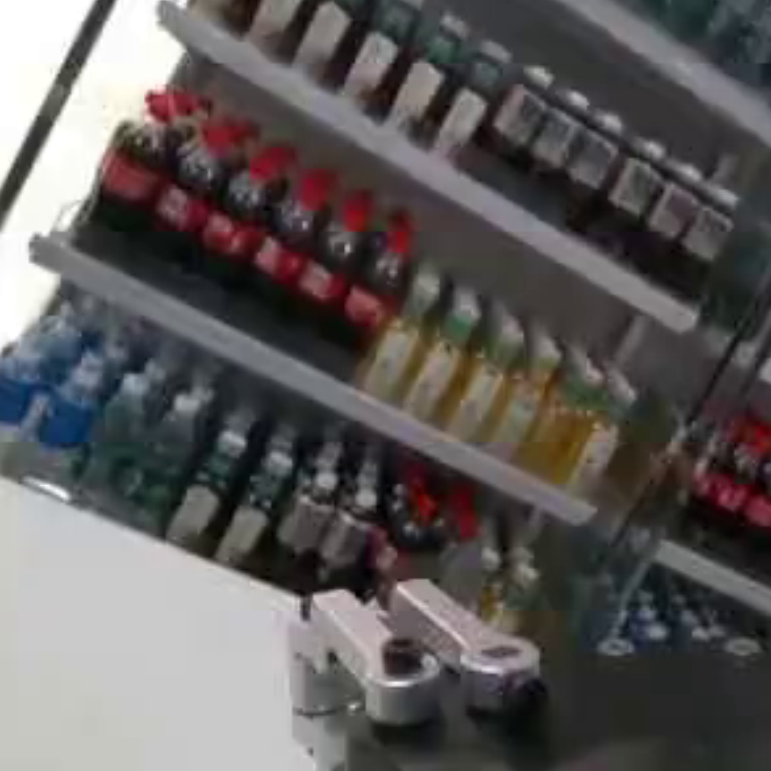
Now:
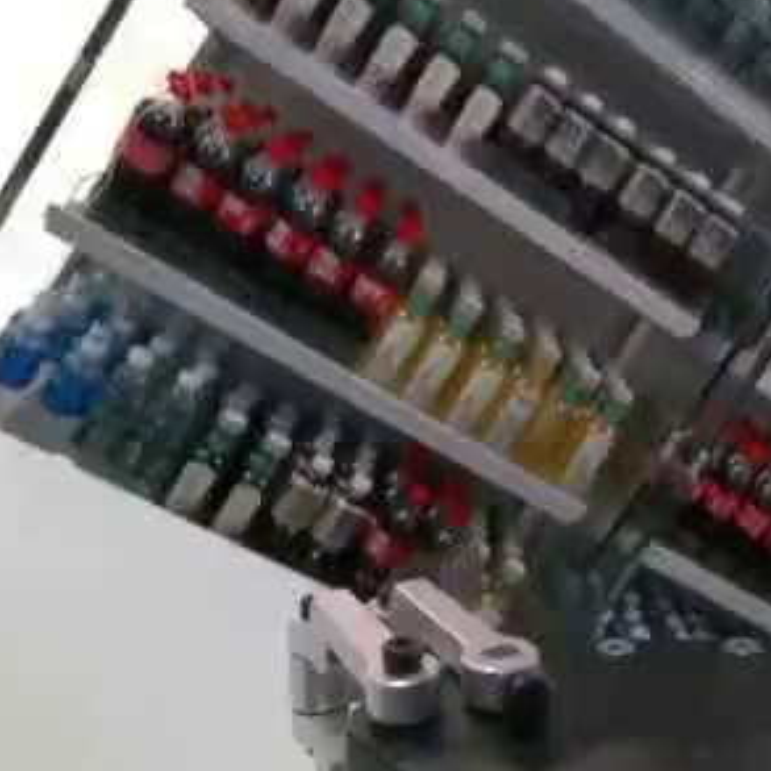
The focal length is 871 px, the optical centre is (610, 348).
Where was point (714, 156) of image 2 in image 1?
[703, 146]
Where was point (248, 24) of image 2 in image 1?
[224, 41]
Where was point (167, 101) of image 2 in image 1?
[146, 123]
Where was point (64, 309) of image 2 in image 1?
[54, 339]
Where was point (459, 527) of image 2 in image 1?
[467, 537]
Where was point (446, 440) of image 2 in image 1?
[448, 450]
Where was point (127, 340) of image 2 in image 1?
[120, 368]
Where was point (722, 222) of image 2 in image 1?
[715, 213]
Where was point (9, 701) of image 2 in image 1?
[16, 763]
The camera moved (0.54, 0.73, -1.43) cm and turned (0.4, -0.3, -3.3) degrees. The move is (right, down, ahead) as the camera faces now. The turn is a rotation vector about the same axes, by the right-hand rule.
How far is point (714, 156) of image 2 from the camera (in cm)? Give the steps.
Match in image 1: (703, 146)
Lens distortion: small
Without the rotation = (703, 146) rotated by (-0.4, 0.3, 3.3) degrees = (719, 158)
Disparity in x = 719 - 714 = 5 px, too small to triangulate
Estimated depth ~ 167.2 cm
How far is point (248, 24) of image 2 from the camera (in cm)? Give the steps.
Match in image 1: (224, 41)
Lens distortion: small
Without the rotation = (224, 41) rotated by (-0.4, 0.3, 3.3) degrees = (248, 27)
Disparity in y = 27 - 24 = 3 px, too small to triangulate
Estimated depth ~ 119.7 cm
